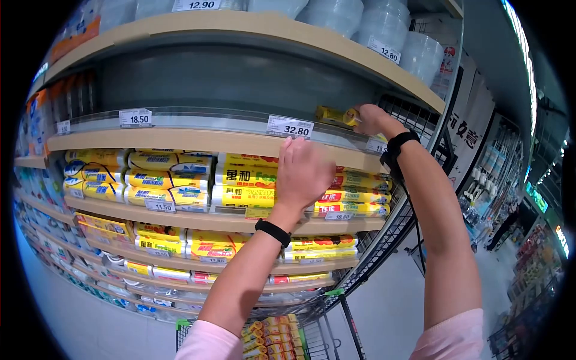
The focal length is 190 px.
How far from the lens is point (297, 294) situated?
36.53 inches

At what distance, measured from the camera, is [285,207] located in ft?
1.155

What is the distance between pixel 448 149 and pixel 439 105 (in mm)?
178

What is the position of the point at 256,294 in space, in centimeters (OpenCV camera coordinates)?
(-6.7, 17.7, 27.0)

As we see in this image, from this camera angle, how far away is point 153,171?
378mm

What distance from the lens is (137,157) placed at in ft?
1.185

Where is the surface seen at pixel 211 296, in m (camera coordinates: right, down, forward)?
(-0.135, 0.172, 0.237)

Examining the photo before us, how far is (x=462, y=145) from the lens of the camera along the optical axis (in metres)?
1.224

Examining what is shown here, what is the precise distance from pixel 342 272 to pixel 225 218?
689 mm

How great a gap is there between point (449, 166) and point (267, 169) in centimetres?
63.5

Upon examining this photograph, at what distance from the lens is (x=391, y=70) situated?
14.36 inches

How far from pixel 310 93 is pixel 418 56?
0.418 m

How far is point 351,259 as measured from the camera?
0.715 metres

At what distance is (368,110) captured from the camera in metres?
0.365

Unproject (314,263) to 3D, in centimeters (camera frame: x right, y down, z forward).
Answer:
(6.8, 27.7, 64.3)

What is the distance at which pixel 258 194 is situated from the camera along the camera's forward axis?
442 mm
